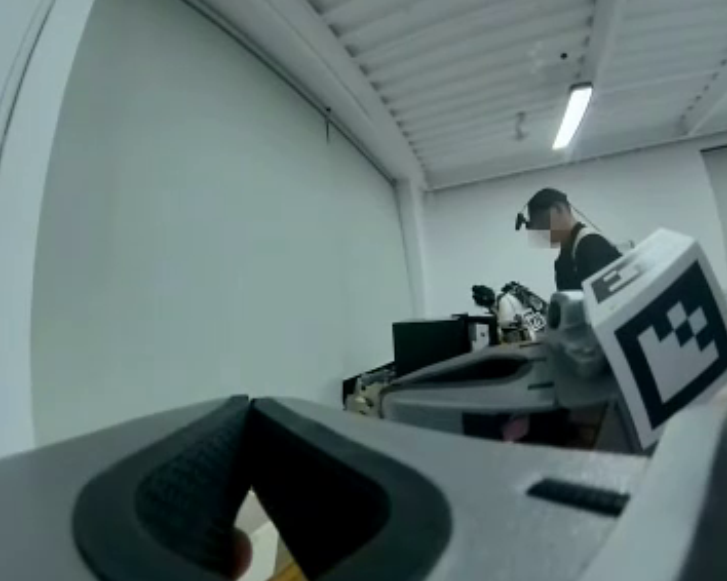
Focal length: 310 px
Query: Give an estimate of the distance between the point at (428,452) and the point at (469,120). Use centimeters. Just the number.
Result: 393
Query: Say whether the point at (87,113) is located less than 30 cm from the camera that shot this. Write 1 for yes and 0 for no.
Result: 0
Query: Estimate, in the real 3D scene, the distance from the point at (237,370) to the point at (265,226). Use centimeters. Just the number.
Result: 66
Query: what is distance of the point at (399,450) to the camera
Use centimeters. Just the number.
Result: 8
Query: As seen in the photo, which lies farther from the camera: the point at (237,370) or the point at (469,120)?
Result: point at (469,120)
Query: Work out whether the point at (265,226) or the point at (212,290) is the more distant one.
Result: point at (265,226)
Query: I'd like the distance from the camera to the point at (428,452). Use centimeters. Just the number.
Result: 8
Query: How much is the distance from the point at (399,450) to the point at (87,113), in centimeters? Just the number.
Result: 106
